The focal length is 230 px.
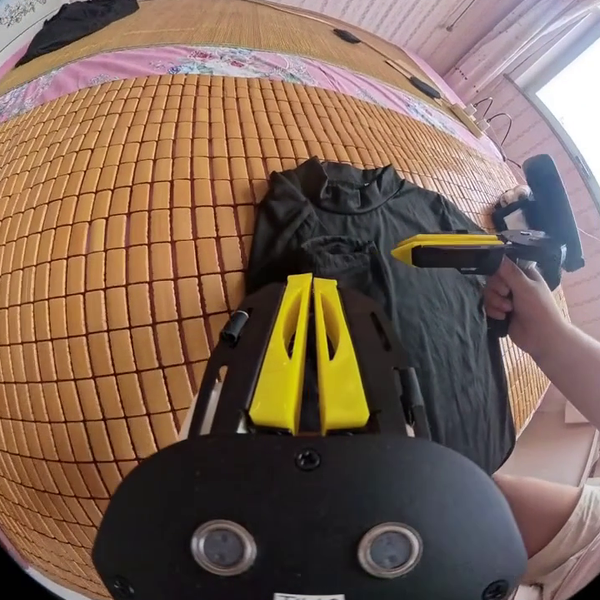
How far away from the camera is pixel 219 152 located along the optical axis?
24.4cm

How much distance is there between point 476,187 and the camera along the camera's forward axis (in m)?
0.46

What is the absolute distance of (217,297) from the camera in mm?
209

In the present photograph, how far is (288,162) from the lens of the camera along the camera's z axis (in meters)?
0.27

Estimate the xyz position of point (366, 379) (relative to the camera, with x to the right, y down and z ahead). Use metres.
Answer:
(0.021, 0.026, 0.072)

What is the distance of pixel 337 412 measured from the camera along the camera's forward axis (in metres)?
0.06

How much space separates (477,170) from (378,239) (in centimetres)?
57.5

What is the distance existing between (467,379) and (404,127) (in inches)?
20.92

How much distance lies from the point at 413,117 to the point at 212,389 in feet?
2.33

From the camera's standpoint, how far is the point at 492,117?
90.8 centimetres

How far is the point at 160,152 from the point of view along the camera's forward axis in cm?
21.7

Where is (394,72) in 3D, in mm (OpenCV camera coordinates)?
(331, -814, 540)

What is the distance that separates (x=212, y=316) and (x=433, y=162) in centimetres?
53.2

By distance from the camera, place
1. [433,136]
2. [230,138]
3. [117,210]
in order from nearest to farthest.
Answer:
[117,210]
[230,138]
[433,136]

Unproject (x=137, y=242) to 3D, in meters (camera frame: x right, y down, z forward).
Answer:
(-0.158, -0.050, 0.191)

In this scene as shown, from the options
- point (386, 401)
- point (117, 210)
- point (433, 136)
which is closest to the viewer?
point (386, 401)

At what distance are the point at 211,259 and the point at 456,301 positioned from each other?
339 mm

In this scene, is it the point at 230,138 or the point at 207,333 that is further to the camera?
the point at 230,138

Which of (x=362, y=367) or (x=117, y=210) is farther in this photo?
(x=117, y=210)

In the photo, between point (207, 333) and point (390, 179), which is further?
point (390, 179)

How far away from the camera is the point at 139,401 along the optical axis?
0.542 ft

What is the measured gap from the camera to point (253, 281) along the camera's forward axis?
221 millimetres

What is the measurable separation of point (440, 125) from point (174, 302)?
0.83 metres
